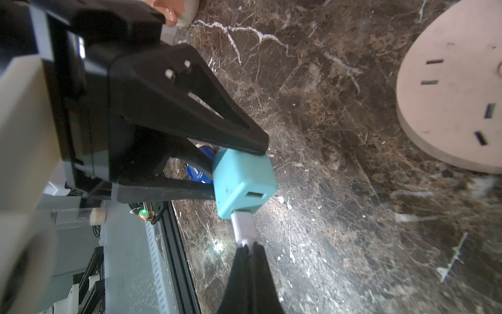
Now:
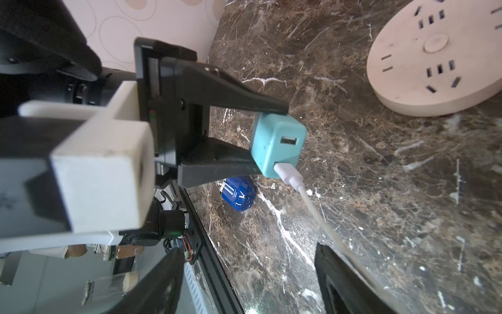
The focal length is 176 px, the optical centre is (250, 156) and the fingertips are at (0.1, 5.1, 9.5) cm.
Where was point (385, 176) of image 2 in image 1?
[370, 217]
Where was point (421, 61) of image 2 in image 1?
[486, 88]
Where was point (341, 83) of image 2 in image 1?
[356, 75]
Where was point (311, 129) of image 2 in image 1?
[301, 125]
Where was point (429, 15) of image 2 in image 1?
out of view
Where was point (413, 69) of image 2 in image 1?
[468, 98]
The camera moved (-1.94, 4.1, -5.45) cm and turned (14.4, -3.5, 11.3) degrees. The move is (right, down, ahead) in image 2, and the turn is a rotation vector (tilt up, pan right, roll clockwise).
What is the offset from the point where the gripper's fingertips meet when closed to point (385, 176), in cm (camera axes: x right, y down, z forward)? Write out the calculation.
Same point in image 1: (370, 217)
Lens distortion: small
With the camera's turn undone = (370, 217) rotated by (-14.4, 3.5, -11.3) degrees = (418, 245)
Disparity in y = 245 − 176 = 69 px
Pixels from centre = 245 − 156 = 89 px
Depth = (focal length × move down − pixels from centre × move ahead) ÷ disparity = (176 × 4.1 − 89 × (-5.45)) ÷ 69 = (721.6 − (-485.05)) ÷ 69 = 1206.65 ÷ 69 = 17.5 cm
Right of the camera = (x − centre x) × depth ÷ focal length = (385 − 250) × 17.5 ÷ 176 = 13.4 cm
Down from the camera = (y − centre y) × depth ÷ focal length = (176 − 156) × 17.5 ÷ 176 = 2.0 cm
From the fingertips = (right, down, depth) − fingertips = (13.4, 2.0, 17.5) − (0.1, 5.1, 9.5) = (13.3, -3.1, 8.0) cm
Between the fingers? no
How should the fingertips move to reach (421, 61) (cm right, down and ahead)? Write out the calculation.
Same point in image 1: (486, 88)
Lens distortion: small
With the camera's turn undone = (486, 88) rotated by (-14.4, 3.5, -11.3) degrees = (479, 87)
Disparity in x = 479 − 421 = 58 px
Pixels from centre = 479 − 250 = 229 px
Depth = (focal length × move right − pixels from centre × move ahead) ÷ disparity = (176 × (-1.94) − 229 × (-5.45)) ÷ 58 = (-341.44 − (-1248.05)) ÷ 58 = 906.61 ÷ 58 = 15.6 cm
Right of the camera ≈ 15.3 cm
Down from the camera ≈ -7.8 cm
From the fingertips = (right, down, depth) − fingertips = (15.3, -7.8, 15.6) − (0.1, 5.1, 9.5) = (15.2, -12.9, 6.1) cm
Between the fingers? no
